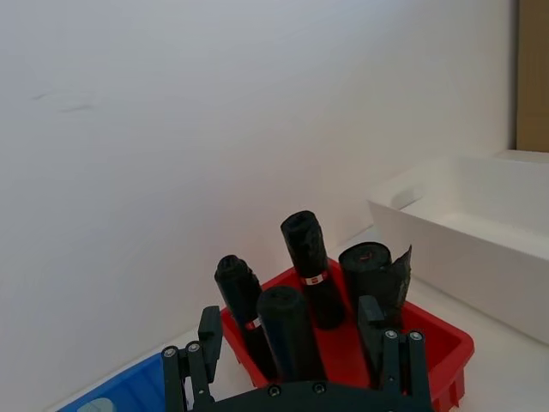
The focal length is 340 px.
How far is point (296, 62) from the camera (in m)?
0.514
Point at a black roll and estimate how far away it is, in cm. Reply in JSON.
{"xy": [283, 311], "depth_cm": 26.2}
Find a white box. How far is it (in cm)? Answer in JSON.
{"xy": [472, 215], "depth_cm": 57.1}
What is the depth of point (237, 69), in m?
0.475
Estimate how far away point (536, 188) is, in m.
0.467
